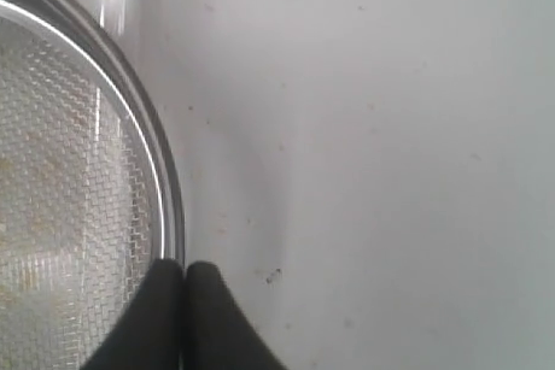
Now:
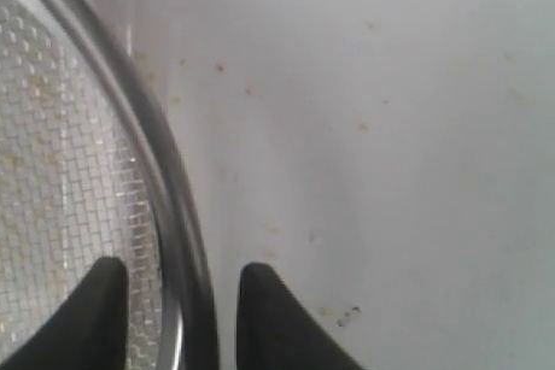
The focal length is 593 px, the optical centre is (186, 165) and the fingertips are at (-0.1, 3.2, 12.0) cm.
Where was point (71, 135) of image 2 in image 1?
[92, 148]
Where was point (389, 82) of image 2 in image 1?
[297, 120]
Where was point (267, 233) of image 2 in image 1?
[219, 216]
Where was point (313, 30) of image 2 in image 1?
[249, 86]
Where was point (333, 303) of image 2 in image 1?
[263, 265]
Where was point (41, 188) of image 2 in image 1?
[70, 182]
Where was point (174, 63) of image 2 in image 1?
[161, 103]
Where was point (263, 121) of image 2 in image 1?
[218, 142]
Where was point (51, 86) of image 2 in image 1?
[81, 118]
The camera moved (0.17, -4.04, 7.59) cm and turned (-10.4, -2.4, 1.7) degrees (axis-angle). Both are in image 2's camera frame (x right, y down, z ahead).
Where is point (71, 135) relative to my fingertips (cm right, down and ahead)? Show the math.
Same point in image 1: (92, 148)
Lens distortion: small
Corrected for the turn = (92, 148) rotated by (10.4, 2.4, -1.7) degrees = (114, 41)
Disparity in y = 41 - 135 = -94 px
Pixels from centre = 41 - 165 = -124 px
Depth = (focal length * move down - pixels from centre * move ahead) / disparity = (593 * (-4.04) - (-124) * 7.59) / (-94) = (-2395.72 - (-941.16)) / (-94) = -1454.56 / (-94) = 15.5 cm
Right of the camera = (x - centre x) * depth / focal length = (71 - 186) * 15.5 / 593 = -3.0 cm
Down from the camera = (y - centre y) * depth / focal length = (135 - 165) * 15.5 / 593 = -0.8 cm
Offset = (right, down, depth) - fingertips = (-3.0, -0.8, 15.5) - (-0.1, 3.2, 12.0) = (-2.9, -4.0, 3.5) cm
Would closing now pinch that exact spot? no
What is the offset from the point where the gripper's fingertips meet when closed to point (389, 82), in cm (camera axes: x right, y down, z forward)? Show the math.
Same point in image 1: (297, 120)
Lens distortion: small
Corrected for the turn = (297, 120) rotated by (10.4, 2.4, -1.7) degrees = (324, 4)
Disparity in y = 4 - 82 = -78 px
Pixels from centre = 4 - 165 = -161 px
Depth = (focal length * move down - pixels from centre * move ahead) / disparity = (593 * (-4.04) - (-161) * 7.59) / (-78) = (-2395.72 - (-1221.99)) / (-78) = -1173.73 / (-78) = 15.0 cm
Right of the camera = (x - centre x) * depth / focal length = (389 - 186) * 15.0 / 593 = 5.1 cm
Down from the camera = (y - centre y) * depth / focal length = (82 - 165) * 15.0 / 593 = -2.1 cm
Offset = (right, down, depth) - fingertips = (5.1, -2.1, 15.0) - (-0.1, 3.2, 12.0) = (5.2, -5.3, 3.0) cm
Would closing now pinch that exact spot? no
